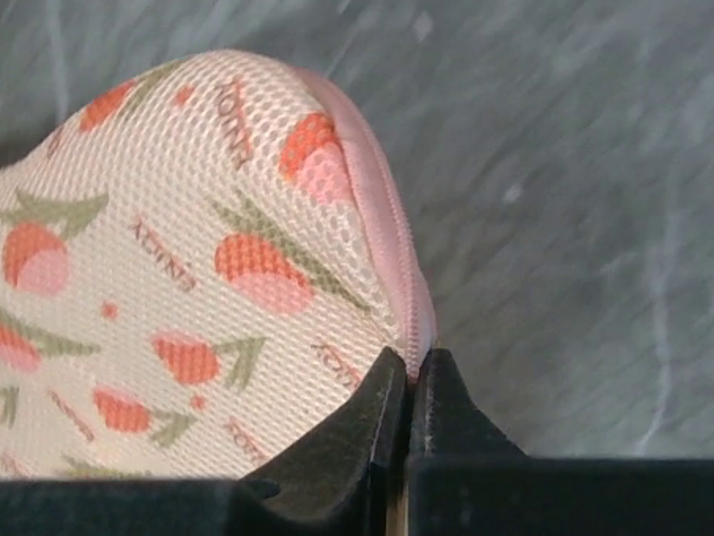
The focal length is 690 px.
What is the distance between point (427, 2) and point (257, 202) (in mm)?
111

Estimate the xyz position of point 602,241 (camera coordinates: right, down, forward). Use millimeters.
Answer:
(81, -9, 218)

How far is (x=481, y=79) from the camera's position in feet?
0.764

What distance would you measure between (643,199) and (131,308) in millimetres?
164

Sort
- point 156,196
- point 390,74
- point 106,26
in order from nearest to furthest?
point 156,196, point 390,74, point 106,26

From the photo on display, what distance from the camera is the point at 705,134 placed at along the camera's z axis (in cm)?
20.6

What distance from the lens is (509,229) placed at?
0.229 meters

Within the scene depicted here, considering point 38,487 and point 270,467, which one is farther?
point 270,467

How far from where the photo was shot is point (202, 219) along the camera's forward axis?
19.1 centimetres

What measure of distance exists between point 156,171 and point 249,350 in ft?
0.181

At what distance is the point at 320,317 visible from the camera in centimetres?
18.2

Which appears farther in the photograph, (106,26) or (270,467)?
(106,26)

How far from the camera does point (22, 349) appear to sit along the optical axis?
0.809ft

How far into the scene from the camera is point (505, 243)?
229mm

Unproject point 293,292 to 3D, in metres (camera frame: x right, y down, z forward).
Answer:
(-0.016, 0.006, 0.184)

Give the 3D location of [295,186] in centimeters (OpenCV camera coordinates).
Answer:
(-1.4, -2.0, 16.9)

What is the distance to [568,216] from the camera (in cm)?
22.2

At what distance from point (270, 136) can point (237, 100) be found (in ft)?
0.048

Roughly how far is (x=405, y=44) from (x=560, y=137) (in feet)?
0.213

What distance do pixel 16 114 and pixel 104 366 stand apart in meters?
0.136

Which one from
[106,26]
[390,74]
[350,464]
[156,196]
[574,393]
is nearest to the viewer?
[350,464]

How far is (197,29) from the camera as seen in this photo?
27.4cm

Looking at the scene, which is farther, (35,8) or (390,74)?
(35,8)
